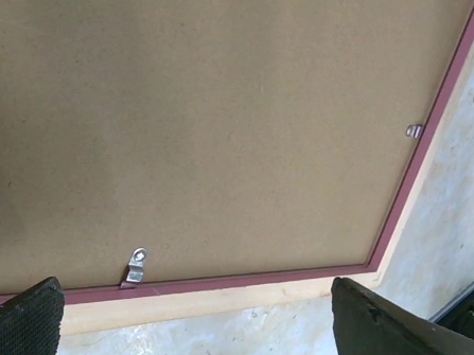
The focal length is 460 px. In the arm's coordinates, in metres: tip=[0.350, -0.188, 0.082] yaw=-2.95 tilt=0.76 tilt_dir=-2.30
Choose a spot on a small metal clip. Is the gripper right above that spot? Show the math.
Small metal clip: at (138, 258)
Going straight down, the gripper lands at: (109, 227)
Error right in the image ≈ 0.014 m
Error up in the image ≈ -0.019 m
Image right, in the arm's axes = (cos(yaw), sin(yaw)) = (cos(-2.95), sin(-2.95)) = (-0.982, -0.190)
Image up, in the arm's axes = (-sin(yaw), cos(yaw)) = (0.190, -0.982)
Move = error right * image right + error up * image up = 0.014 * (-0.982, -0.190) + (-0.019) * (0.190, -0.982) = (-0.017, 0.016) m
Target = tip + move = (0.350, -0.188) + (-0.017, 0.016) = (0.333, -0.172) m
Distance to move = sqrt((-0.017)^2 + 0.016^2) = 0.023 m
Lined up (within 0.02 m)? 0.023 >= 0.02, so no
